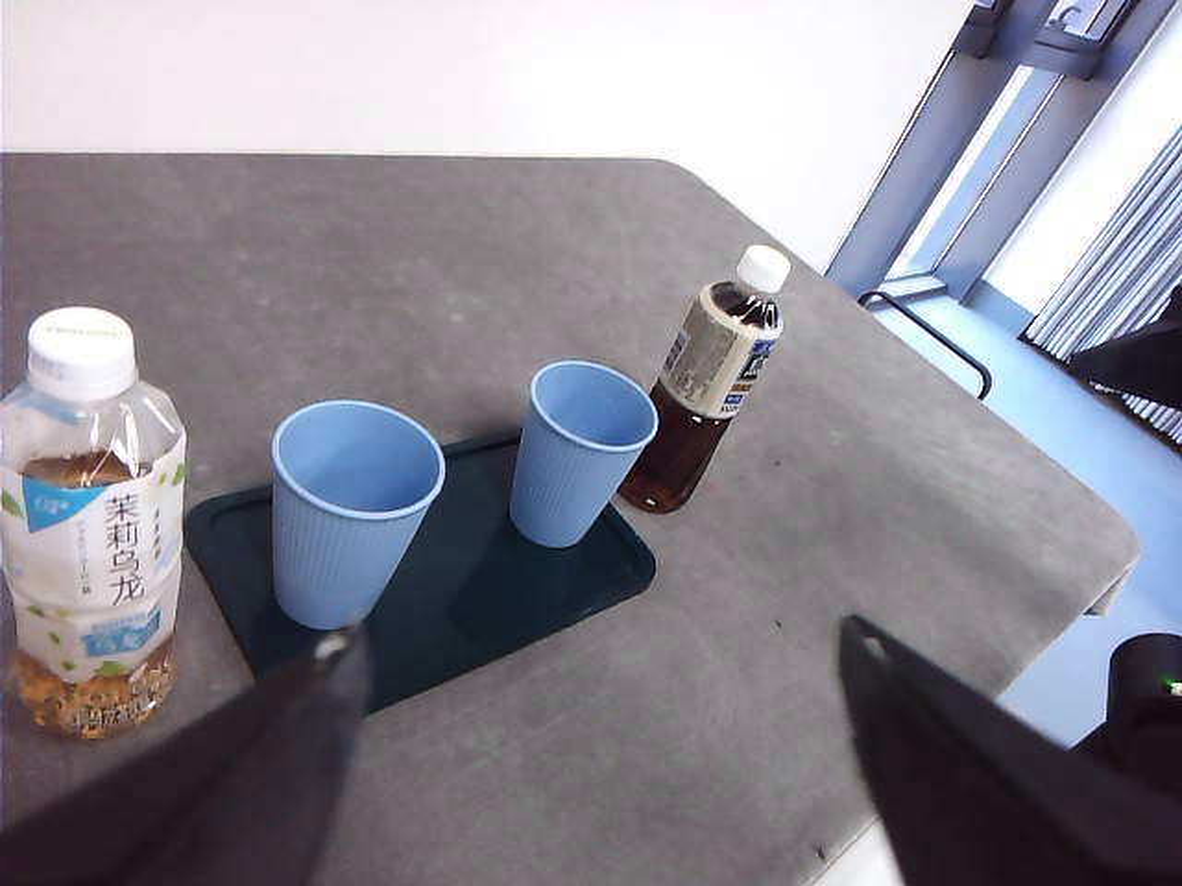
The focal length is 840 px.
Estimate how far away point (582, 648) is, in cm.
52.3
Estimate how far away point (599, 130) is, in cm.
111.6
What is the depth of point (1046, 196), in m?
3.422
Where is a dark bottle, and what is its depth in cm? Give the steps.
Position in the image: (711, 379)
Opposite edges: (666, 358), (748, 400)
Apparent span = sqrt((748 - 666)^2 + (400 - 358)^2) = 92 px
Actual span ≈ 6.3 cm
Depth = focal length * actual span / apparent span = 840 * 6.3 / 92 = 57.5 cm
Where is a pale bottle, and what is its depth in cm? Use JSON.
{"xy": [91, 526], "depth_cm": 30.3}
